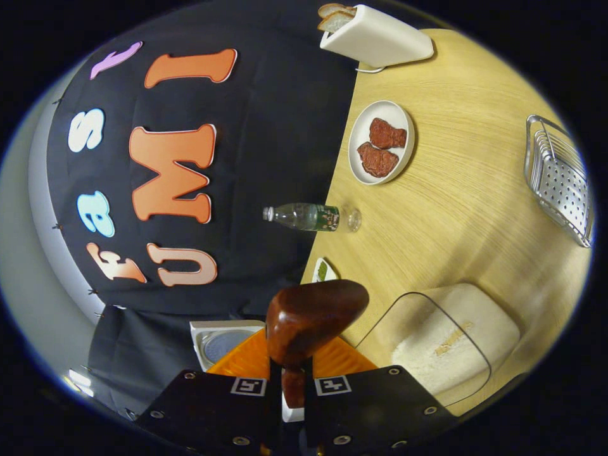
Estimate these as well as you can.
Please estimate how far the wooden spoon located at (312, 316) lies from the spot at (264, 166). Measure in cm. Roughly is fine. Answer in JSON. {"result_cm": 61}
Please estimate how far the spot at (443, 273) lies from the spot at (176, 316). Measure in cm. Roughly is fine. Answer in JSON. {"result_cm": 113}
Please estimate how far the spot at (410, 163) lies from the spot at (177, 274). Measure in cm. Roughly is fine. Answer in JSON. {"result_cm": 91}
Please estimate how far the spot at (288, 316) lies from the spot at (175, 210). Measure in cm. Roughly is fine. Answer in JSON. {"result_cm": 70}
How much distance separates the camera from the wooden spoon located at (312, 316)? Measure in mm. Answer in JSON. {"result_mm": 68}
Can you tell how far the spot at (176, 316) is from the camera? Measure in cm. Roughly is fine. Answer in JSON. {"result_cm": 81}
